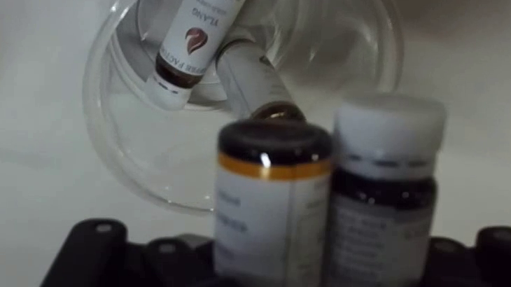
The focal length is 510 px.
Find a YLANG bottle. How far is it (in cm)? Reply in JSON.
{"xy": [207, 14], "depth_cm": 21.7}
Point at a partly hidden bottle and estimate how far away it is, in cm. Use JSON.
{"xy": [253, 78], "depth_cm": 20.7}
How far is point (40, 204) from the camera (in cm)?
29.9
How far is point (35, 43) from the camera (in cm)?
23.8
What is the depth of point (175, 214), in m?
0.323
